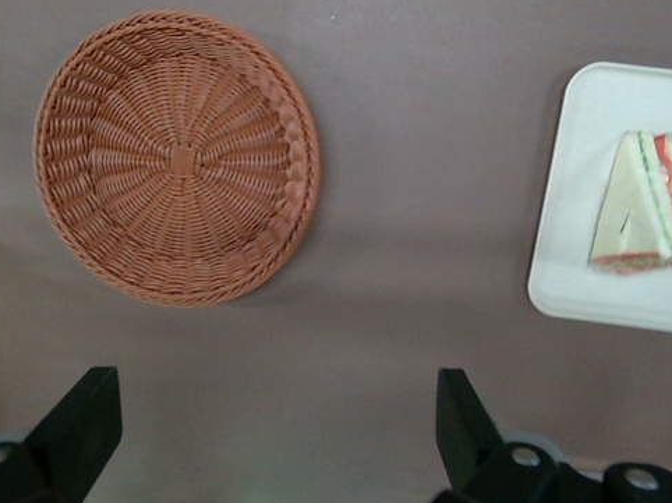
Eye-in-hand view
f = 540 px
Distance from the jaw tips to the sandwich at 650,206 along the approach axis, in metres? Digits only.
0.324
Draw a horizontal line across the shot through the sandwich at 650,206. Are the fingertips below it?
yes
